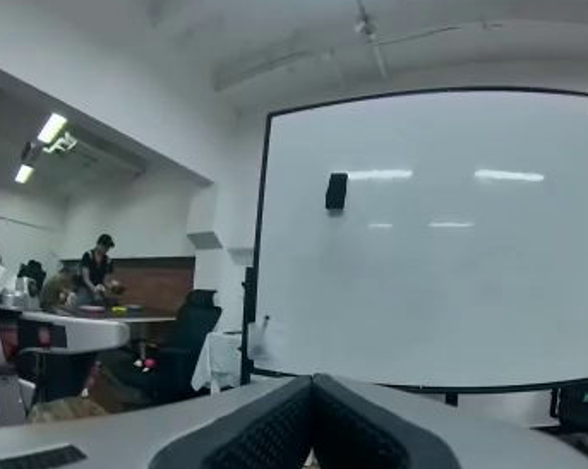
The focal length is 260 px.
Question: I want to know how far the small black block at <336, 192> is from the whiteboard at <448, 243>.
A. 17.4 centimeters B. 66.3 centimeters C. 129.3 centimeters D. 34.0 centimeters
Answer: D

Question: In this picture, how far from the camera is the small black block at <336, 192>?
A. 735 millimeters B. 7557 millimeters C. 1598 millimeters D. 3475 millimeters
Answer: A

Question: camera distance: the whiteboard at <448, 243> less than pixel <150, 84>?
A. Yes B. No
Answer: A

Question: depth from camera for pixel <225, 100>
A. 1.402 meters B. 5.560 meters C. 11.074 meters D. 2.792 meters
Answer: D

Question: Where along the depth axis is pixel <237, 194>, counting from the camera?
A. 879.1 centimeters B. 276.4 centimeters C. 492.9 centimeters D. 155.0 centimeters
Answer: B

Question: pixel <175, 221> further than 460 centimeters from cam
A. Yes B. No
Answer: B

